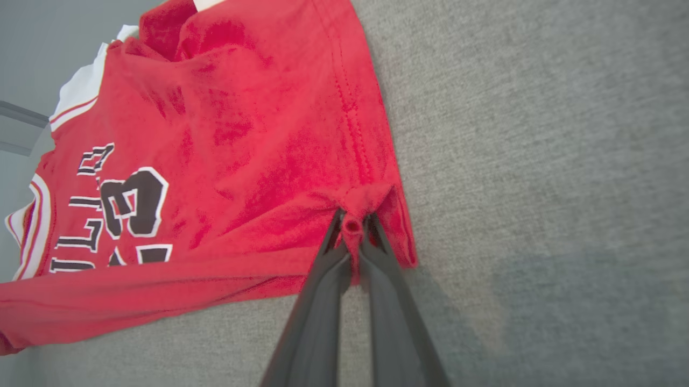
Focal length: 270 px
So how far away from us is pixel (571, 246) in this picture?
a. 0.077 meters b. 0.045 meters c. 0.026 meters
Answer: a
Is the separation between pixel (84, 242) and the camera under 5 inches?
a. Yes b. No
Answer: b
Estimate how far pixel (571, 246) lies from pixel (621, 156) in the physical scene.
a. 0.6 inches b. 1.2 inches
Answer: b
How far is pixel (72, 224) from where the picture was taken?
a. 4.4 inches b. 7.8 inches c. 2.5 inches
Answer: b
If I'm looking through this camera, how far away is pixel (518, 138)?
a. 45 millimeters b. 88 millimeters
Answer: b
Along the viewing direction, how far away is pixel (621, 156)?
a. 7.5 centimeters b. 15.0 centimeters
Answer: a
